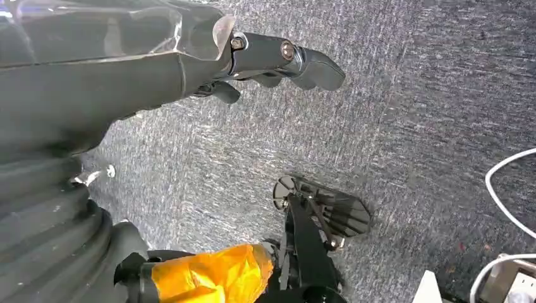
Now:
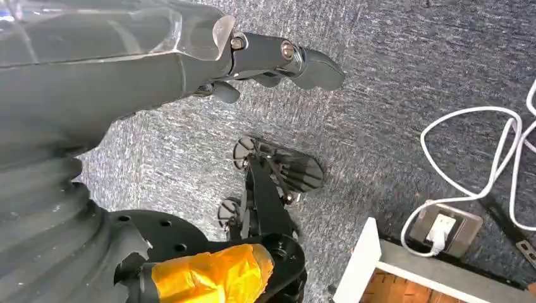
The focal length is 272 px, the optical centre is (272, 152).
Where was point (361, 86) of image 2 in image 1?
[410, 123]
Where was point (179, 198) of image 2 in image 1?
[216, 237]
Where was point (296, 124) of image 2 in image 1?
[339, 163]
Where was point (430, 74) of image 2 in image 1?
[491, 109]
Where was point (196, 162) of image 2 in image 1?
[235, 201]
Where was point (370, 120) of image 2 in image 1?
[422, 160]
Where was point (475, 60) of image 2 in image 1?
out of view
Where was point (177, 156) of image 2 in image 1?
[217, 194]
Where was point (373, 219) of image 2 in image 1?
[432, 273]
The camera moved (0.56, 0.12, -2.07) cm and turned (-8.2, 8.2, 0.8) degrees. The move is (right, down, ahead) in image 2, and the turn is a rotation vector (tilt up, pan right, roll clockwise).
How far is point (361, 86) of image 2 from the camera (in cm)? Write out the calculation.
Match in image 1: (410, 123)
Lens distortion: small
Corrected for the turn = (410, 123) rotated by (8.2, -8.2, -0.8) degrees = (366, 84)
Disparity in x = 366 - 361 = 5 px, too small to triangulate
Estimated depth ≈ 57.9 cm
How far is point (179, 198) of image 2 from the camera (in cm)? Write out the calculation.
Match in image 1: (216, 237)
Lens distortion: small
Corrected for the turn = (216, 237) rotated by (8.2, -8.2, -0.8) degrees = (178, 199)
Disparity in x = 178 - 179 = -1 px, too small to triangulate
Estimated depth ≈ 81.9 cm
